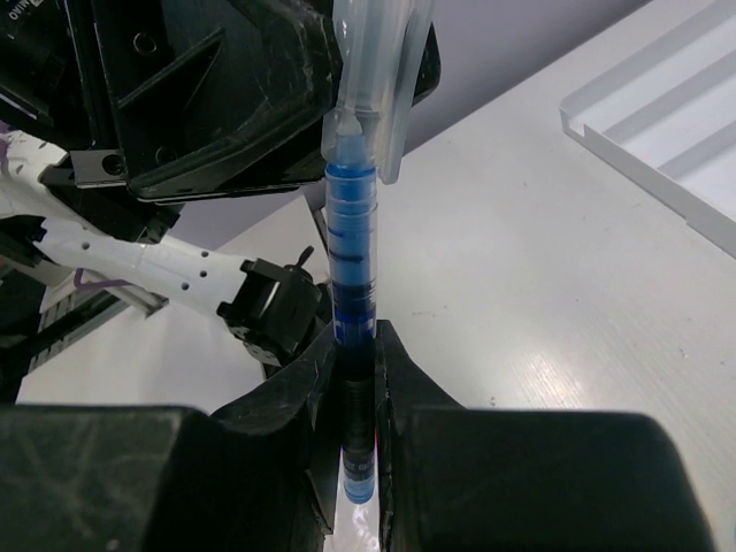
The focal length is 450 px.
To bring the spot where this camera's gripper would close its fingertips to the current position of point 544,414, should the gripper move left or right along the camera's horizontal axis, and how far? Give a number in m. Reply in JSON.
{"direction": "right", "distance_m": 0.018}

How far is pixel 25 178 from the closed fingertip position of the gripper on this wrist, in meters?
0.270

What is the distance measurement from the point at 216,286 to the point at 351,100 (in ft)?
1.195

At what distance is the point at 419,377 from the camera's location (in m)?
0.095

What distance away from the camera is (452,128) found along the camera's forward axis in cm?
66.0

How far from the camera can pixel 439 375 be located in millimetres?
448

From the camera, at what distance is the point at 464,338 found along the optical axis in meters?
0.460

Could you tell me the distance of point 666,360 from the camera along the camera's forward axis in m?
0.367

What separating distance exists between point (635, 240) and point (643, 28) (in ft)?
1.168

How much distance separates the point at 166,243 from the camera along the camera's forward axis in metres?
0.417

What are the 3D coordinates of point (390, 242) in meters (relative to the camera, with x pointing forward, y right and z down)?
(0.583, 0.016, -0.039)

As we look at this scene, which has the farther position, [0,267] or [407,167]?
[0,267]

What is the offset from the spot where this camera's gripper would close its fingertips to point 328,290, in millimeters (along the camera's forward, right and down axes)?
(421, -57, 3)

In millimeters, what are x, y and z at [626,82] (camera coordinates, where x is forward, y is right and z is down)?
(552, 307, -235)

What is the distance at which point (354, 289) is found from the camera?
0.097 m

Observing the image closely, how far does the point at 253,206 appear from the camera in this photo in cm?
69.8

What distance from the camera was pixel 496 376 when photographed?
42.3 centimetres

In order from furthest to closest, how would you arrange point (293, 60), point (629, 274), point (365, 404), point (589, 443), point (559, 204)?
point (559, 204)
point (629, 274)
point (365, 404)
point (293, 60)
point (589, 443)

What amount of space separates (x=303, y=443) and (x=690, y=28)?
2.240 ft

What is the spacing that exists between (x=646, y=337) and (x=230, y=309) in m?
0.362

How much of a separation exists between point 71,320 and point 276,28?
957 mm

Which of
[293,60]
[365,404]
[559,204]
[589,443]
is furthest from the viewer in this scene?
[559,204]

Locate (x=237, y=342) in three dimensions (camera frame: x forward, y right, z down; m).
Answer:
(0.598, -0.187, 0.092)

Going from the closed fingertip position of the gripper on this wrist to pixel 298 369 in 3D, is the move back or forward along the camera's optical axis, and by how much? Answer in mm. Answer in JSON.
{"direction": "back", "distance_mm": 51}

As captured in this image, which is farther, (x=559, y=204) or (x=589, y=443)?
(x=559, y=204)

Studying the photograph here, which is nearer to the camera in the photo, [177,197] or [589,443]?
[589,443]

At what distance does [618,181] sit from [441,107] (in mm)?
297
